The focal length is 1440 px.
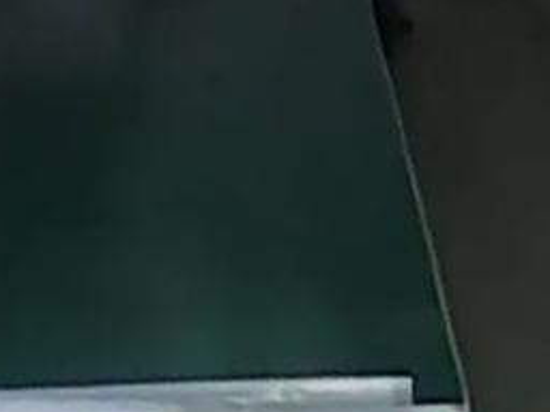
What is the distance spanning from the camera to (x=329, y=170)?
114.6 centimetres

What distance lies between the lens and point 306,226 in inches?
49.75

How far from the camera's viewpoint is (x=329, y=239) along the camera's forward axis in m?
1.275

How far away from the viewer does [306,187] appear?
1.191m

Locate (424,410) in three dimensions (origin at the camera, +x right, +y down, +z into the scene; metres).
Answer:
(0.071, 0.098, 0.696)

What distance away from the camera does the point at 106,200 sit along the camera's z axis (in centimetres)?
131.3

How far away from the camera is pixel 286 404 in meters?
0.691

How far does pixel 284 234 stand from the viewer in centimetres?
129.1

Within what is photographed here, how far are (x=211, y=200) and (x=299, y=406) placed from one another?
0.613m

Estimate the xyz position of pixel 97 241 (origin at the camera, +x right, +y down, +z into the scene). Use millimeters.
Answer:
(-168, 34, 1362)

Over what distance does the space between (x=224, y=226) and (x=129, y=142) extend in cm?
13.8

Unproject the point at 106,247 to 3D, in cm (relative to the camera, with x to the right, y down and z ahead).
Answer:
(-16.2, 4.0, 138.2)

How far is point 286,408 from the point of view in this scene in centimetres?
69.0

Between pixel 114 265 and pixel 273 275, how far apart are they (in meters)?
0.160

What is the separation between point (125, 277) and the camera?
4.716ft

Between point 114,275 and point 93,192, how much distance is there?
15.2cm
